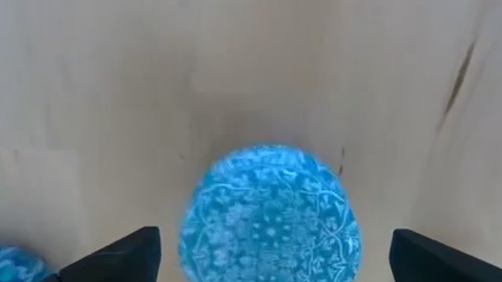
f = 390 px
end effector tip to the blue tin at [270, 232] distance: 4 mm
